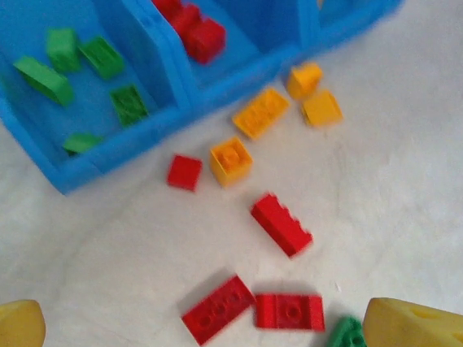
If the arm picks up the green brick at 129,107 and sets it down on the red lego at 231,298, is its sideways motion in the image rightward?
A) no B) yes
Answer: B
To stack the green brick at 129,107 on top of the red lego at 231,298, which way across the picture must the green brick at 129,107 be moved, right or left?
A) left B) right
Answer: B
